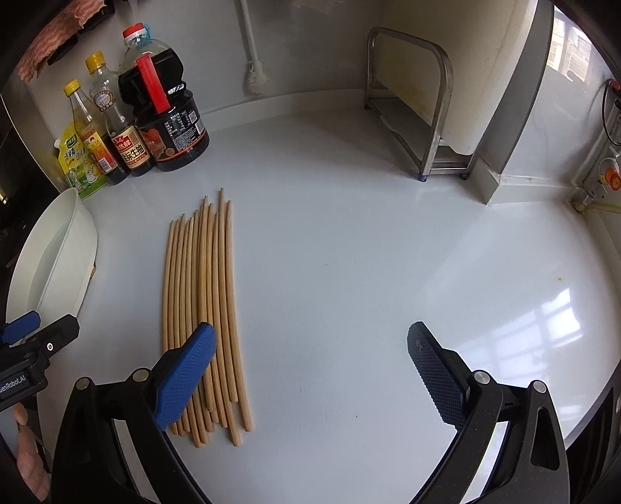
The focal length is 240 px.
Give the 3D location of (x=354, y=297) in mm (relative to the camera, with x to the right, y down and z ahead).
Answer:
(36, 28, 198)

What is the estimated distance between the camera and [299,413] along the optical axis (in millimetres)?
155

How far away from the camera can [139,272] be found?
0.228m

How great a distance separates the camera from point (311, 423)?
15.1 centimetres

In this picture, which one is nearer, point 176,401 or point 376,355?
point 176,401

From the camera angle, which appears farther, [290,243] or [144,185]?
[144,185]

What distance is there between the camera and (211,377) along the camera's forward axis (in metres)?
0.165

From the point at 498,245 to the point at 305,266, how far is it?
0.725 feet

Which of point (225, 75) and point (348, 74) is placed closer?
point (225, 75)

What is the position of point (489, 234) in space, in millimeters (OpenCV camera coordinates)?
(205, -35, 218)

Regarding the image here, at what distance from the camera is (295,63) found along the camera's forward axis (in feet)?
0.939

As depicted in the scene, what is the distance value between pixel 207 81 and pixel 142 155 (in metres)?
0.167

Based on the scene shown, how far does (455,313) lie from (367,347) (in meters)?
0.087

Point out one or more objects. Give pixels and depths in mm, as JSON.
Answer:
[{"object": "metal rack", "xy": [419, 101], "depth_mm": 211}, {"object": "white countertop", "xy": [349, 240], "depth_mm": 226}]

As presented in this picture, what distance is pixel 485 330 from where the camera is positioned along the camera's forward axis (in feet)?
0.557

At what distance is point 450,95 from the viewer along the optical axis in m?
0.155

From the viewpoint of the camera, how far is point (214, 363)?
17.2 cm

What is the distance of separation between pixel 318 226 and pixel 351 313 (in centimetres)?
9.4
